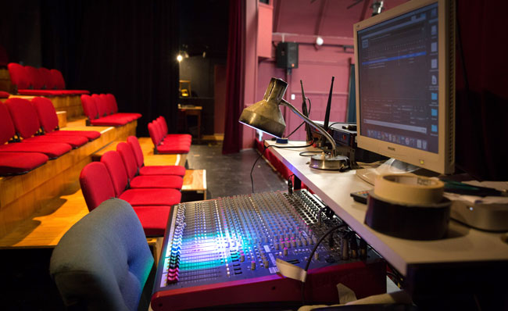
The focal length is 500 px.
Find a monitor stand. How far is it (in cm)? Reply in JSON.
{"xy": [391, 169], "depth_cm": 135.1}
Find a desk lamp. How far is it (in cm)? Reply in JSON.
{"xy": [277, 125], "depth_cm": 144.9}
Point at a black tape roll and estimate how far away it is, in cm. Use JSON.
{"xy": [408, 219], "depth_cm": 95.0}
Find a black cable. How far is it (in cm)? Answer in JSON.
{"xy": [314, 251], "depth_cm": 116.4}
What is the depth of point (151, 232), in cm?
214.6
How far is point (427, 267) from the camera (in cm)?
89.8
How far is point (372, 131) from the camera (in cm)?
142.1
